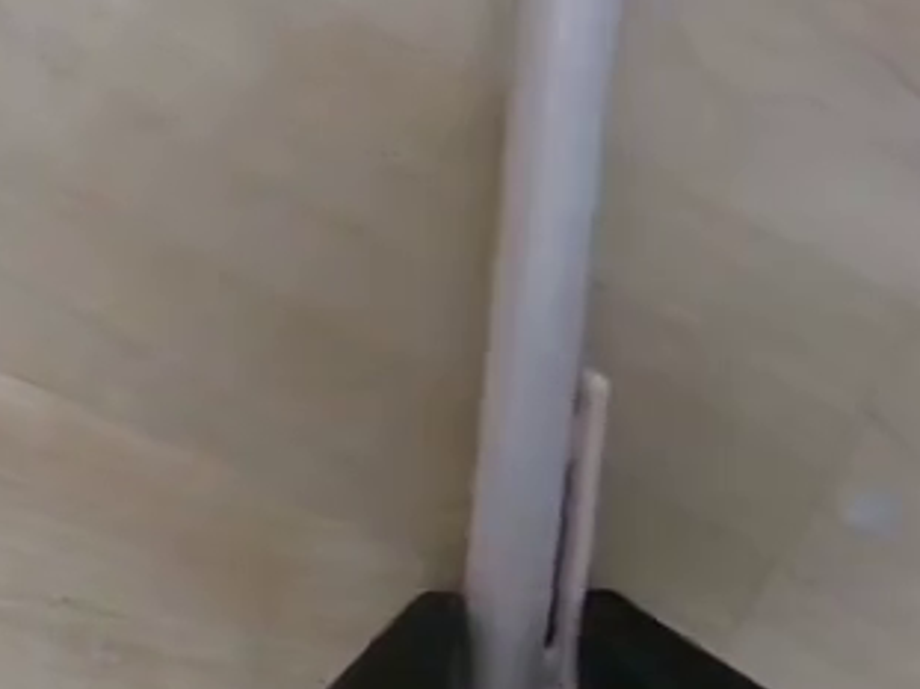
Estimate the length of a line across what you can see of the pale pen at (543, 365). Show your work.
True span ≈ 1.0 cm
Edge pixels: (486, 360), (592, 370)
Apparent span = sqrt((592 - 486)^2 + (370 - 360)^2) = 106 px
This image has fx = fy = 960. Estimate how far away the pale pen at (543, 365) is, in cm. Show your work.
Depth = focal length * true span / apparent span = 960 * 1.0 / 106 = 9.1 cm
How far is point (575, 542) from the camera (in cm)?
9.5
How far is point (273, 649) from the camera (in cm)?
9.6
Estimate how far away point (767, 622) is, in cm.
9.6
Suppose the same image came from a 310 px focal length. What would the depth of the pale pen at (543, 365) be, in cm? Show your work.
Depth = focal length * true span / apparent span = 310 * 1.0 / 106 = 2.9 cm
